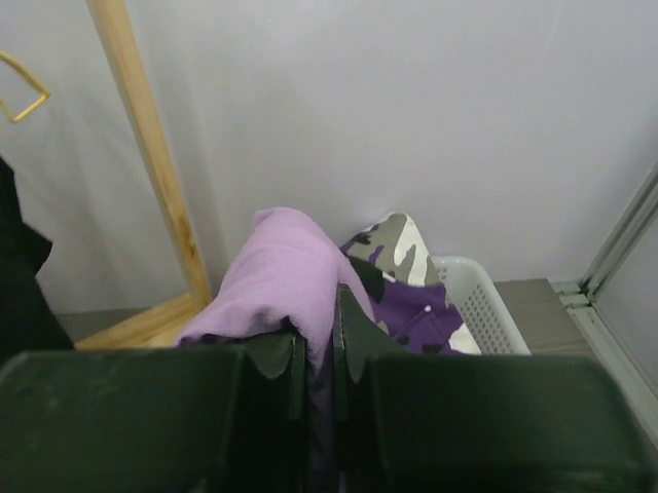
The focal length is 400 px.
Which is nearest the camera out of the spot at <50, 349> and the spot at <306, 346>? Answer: spot at <306, 346>
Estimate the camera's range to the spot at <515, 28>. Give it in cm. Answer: 44.4
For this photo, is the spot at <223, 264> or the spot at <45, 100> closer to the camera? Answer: spot at <45, 100>
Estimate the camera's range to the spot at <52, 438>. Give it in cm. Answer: 3.0
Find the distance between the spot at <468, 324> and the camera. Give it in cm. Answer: 62.4
